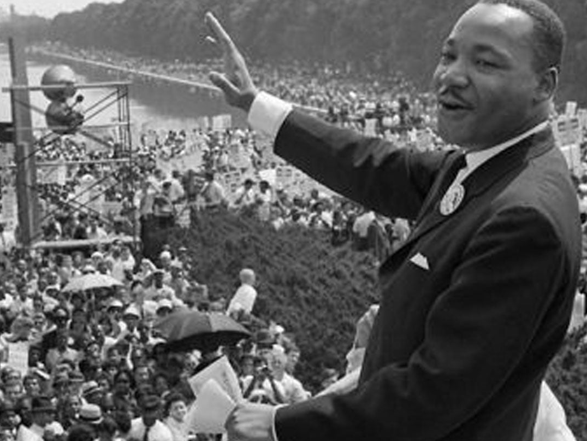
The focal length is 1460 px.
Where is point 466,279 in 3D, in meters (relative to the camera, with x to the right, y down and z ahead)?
(0.28, 0.10, 2.36)

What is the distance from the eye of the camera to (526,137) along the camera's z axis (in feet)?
8.53

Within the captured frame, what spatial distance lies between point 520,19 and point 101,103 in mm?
22364

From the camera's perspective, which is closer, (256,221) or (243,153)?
(256,221)

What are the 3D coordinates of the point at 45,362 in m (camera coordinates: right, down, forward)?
(-2.45, 1.40, 14.45)

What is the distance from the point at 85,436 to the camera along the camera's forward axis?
32.7ft

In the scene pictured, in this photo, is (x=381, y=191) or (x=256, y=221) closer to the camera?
(x=381, y=191)

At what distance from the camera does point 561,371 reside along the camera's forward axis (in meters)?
10.9

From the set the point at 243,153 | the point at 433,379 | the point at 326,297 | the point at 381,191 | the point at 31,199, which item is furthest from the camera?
the point at 243,153

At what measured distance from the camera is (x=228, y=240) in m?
22.6

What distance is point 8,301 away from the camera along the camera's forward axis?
55.7ft

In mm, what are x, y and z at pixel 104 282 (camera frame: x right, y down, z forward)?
(-2311, 762, 17938)

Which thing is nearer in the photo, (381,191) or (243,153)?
(381,191)

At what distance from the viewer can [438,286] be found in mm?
2478

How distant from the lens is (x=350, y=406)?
2.38 metres

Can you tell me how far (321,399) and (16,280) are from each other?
1666 centimetres

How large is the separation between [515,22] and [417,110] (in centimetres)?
6371

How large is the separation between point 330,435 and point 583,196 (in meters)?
19.5

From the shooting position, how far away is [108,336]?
593 inches

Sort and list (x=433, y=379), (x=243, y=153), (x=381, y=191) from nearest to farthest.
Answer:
(x=433, y=379) → (x=381, y=191) → (x=243, y=153)

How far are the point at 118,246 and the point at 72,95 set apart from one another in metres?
3.38

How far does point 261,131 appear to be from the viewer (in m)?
3.17

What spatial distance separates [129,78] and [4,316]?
1202 centimetres
